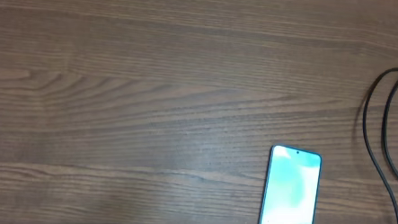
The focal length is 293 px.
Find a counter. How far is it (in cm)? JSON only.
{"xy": [98, 100], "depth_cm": 39.1}
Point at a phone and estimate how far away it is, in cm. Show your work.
Pixel: (288, 205)
Endpoints: (262, 201), (314, 209)
Size in pixels = √((314 - 262)² + (209 - 201)²) = 53 px
Physical size ≈ 7.6 cm
Depth = focal length × physical size / size in pixels = 293 × 7.6 / 53 = 42.0 cm
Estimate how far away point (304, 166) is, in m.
0.412
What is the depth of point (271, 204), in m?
0.399
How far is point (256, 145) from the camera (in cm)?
41.5
